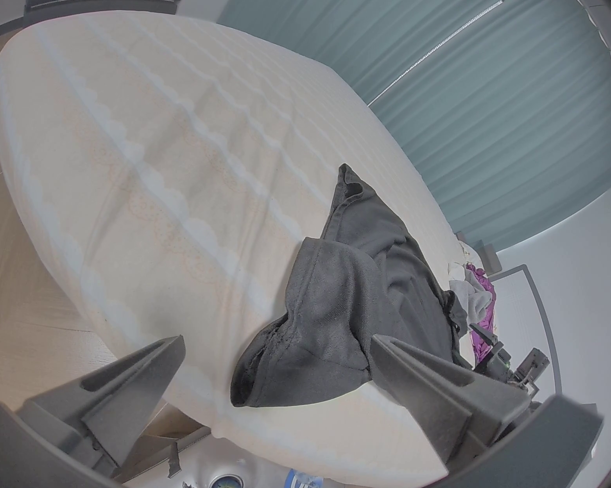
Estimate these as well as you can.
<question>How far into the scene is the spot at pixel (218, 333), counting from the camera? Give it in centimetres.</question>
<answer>Somewhere near 11.4 cm.</answer>
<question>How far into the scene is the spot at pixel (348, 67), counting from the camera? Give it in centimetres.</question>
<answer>Somewhere near 121.1 cm.</answer>
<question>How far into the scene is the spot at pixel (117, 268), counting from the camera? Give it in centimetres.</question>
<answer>Somewhere near 8.6 cm.</answer>
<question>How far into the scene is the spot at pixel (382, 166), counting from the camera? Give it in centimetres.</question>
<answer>Somewhere near 53.8 cm.</answer>
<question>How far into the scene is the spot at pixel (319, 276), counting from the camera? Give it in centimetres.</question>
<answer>Somewhere near 17.1 cm.</answer>
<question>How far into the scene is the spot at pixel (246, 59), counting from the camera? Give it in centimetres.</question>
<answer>Somewhere near 30.0 cm.</answer>
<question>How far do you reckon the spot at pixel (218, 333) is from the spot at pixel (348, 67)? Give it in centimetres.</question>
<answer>My estimate is 179.6 cm.</answer>
